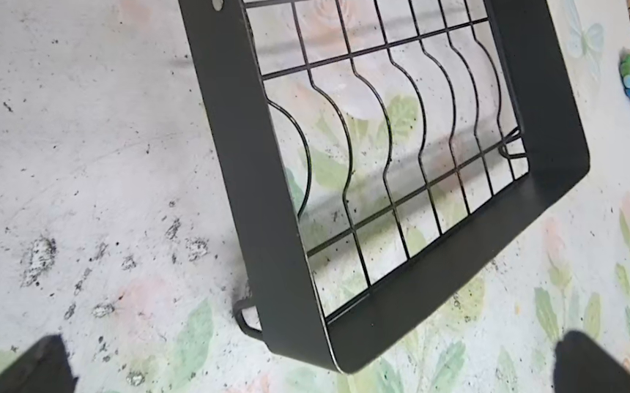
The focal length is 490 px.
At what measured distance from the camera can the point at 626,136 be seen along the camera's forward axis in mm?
611

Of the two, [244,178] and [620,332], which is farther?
[620,332]

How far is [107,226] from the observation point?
228 millimetres

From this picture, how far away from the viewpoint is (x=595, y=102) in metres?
0.56

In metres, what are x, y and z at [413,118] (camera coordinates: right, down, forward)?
(0.072, -0.055, 0.358)

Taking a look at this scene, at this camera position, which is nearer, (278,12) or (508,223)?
(278,12)

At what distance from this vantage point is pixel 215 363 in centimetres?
26.1

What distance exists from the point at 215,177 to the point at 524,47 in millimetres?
269

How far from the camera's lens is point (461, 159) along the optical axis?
38.9 cm

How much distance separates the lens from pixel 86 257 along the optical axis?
223 mm

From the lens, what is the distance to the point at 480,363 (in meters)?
0.39

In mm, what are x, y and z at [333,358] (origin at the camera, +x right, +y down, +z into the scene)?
(7, 56, 209)

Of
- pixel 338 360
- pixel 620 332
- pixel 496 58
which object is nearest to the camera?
pixel 338 360

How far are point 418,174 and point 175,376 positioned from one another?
0.20m

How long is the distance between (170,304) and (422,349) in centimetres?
18.1

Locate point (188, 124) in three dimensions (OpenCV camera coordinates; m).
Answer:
(-0.065, -0.037, 0.252)

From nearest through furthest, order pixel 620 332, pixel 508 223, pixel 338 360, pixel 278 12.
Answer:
pixel 338 360 → pixel 278 12 → pixel 508 223 → pixel 620 332

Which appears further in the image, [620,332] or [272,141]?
[620,332]

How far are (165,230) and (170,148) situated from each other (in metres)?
0.04

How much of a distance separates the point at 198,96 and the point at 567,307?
39.3 centimetres

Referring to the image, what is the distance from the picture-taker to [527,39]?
0.38 m

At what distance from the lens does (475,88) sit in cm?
39.6

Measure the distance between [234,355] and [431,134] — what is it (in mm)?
200
